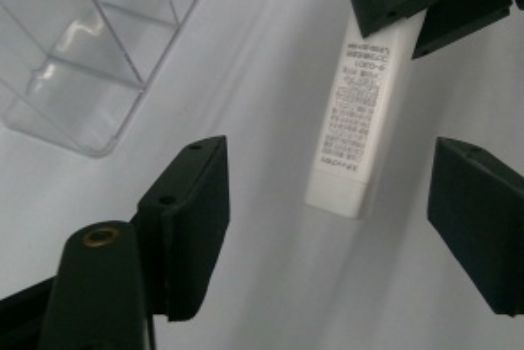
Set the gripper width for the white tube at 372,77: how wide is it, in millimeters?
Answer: The white tube at 372,77: about 20 mm.
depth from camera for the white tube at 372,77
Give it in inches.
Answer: Roughly 4.5 in from the viewpoint.
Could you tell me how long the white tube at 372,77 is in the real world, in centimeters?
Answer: 5.8 cm or so.
